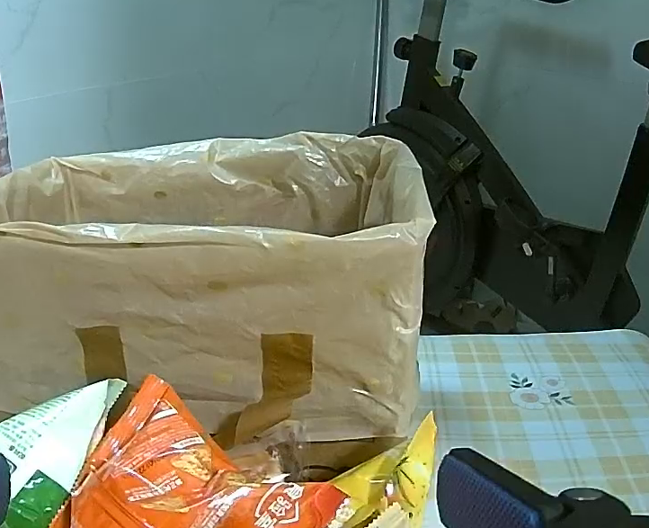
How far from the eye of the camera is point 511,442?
516mm

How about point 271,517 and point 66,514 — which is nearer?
point 271,517

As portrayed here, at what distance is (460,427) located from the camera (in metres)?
0.541

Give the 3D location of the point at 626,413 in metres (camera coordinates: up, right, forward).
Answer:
(-0.128, 0.274, 0.547)

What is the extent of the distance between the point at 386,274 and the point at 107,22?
3.985 ft

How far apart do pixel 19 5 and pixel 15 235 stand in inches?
41.25

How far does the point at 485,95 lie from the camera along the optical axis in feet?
5.512

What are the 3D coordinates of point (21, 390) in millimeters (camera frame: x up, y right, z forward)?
(-83, -197, 401)

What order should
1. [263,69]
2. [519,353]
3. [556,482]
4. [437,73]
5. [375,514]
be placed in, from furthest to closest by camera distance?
[263,69] → [437,73] → [519,353] → [556,482] → [375,514]

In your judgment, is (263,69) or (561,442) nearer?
(561,442)

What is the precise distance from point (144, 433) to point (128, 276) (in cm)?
9.5

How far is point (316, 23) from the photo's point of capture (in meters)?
1.706

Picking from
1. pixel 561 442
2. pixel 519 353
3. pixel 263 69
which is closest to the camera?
pixel 561 442

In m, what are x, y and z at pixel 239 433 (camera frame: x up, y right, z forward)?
(-0.099, -0.048, 0.383)

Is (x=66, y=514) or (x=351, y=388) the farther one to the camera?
(x=351, y=388)

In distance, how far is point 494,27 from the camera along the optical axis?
5.229 ft

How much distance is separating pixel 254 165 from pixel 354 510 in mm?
311

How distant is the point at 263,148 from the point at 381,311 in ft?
0.743

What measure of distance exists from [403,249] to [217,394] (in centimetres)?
13.8

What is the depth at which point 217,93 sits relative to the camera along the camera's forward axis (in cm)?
156.0

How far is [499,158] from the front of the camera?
1401mm

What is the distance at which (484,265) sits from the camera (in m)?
1.515

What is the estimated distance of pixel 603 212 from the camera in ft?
4.869
